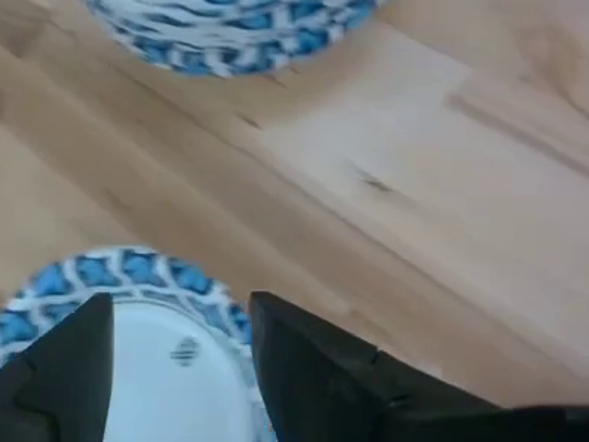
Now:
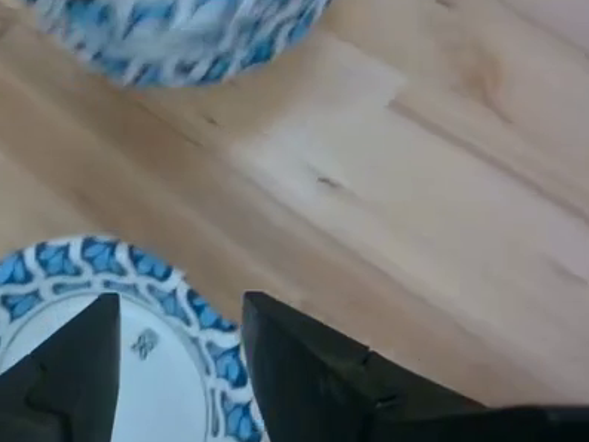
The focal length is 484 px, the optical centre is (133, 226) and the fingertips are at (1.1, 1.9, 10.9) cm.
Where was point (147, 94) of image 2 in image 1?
[184, 95]
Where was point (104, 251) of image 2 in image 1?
[143, 264]
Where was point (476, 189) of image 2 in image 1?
[544, 190]
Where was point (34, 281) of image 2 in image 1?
[74, 291]
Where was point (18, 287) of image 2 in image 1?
[58, 297]
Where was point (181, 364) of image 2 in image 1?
[223, 373]
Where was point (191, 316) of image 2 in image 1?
[232, 329]
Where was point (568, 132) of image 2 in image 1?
out of view
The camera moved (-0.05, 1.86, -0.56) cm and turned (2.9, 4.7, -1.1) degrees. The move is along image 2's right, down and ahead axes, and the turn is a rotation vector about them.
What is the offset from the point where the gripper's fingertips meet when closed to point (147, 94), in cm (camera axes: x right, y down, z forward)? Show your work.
Same point in image 1: (184, 95)
Lens distortion: small
Corrected for the turn = (184, 95) rotated by (-2.9, -4.7, 1.1) degrees = (146, 122)
Parallax in y = 122 - 94 = 28 px
Pixels from centre = 122 - 226 = -104 px
Depth = (focal length × move down - pixels from centre × move ahead) / parallax = (484 × 1.86 - (-104) × (-0.56)) / 28 = (900.24 - 58.24) / 28 = 842 / 28 = 30.1 cm
Right of the camera = (x - centre x) × depth / focal length = (147 - 133) × 30.1 / 484 = 0.9 cm
Down from the camera = (y - centre y) × depth / focal length = (94 - 226) × 30.1 / 484 = -8.2 cm
Offset = (right, down, depth) - fingertips = (0.9, -8.2, 30.1) - (1.1, 1.9, 10.9) = (-0.2, -10.1, 19.2) cm
Would the fingertips close on that exact spot? no
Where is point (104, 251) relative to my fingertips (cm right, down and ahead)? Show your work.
Same point in image 1: (143, 264)
Lens distortion: small
Corrected for the turn = (143, 264) rotated by (-2.9, -4.7, 1.1) degrees = (102, 289)
Parallax in y = 289 - 251 = 38 px
Pixels from centre = 289 - 226 = 63 px
Depth = (focal length × move down - pixels from centre × move ahead) / parallax = (484 × 1.86 - 63 × (-0.56)) / 38 = (900.24 - (-35.28)) / 38 = 935.52 / 38 = 24.6 cm
Right of the camera = (x - centre x) × depth / focal length = (104 - 133) × 24.6 / 484 = -1.5 cm
Down from the camera = (y - centre y) × depth / focal length = (251 - 226) × 24.6 / 484 = 1.3 cm
Offset = (right, down, depth) - fingertips = (-1.5, 1.3, 24.6) - (1.1, 1.9, 10.9) = (-2.6, -0.6, 13.7) cm
Would the fingertips close on that exact spot? no
